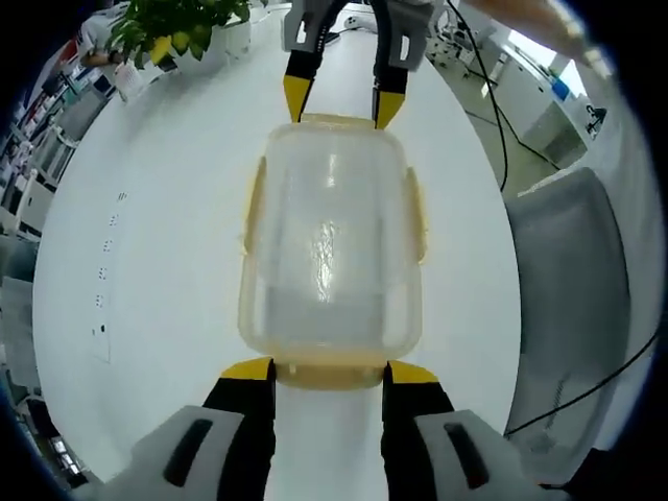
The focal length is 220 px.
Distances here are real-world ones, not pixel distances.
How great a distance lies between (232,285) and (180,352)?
0.330ft

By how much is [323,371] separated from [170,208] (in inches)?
10.35

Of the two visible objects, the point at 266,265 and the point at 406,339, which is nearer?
the point at 266,265

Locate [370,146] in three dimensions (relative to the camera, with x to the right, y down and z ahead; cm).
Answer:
(3.9, -10.8, 19.2)

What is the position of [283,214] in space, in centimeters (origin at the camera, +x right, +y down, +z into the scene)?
(-3.9, -3.8, 18.2)

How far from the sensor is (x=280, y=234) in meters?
0.178

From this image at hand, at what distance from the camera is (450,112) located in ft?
0.964

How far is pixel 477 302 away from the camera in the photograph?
210mm

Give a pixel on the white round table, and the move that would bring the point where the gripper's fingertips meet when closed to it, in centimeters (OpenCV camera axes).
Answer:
(157, 261), offset (-20.5, -4.7, 8.2)

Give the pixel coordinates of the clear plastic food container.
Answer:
(332,251)

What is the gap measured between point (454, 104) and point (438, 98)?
0.036 metres

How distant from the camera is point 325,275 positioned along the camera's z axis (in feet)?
0.554

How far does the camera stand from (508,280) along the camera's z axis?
21.7 cm

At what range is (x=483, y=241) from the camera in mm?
229

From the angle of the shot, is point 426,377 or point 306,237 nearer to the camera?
point 426,377

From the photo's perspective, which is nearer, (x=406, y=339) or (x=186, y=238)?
(x=406, y=339)

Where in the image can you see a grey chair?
(569,261)

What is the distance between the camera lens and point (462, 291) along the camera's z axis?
21.2cm

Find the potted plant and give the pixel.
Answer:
(167, 26)

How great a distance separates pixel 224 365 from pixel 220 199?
0.181 meters

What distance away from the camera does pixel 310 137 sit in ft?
0.633
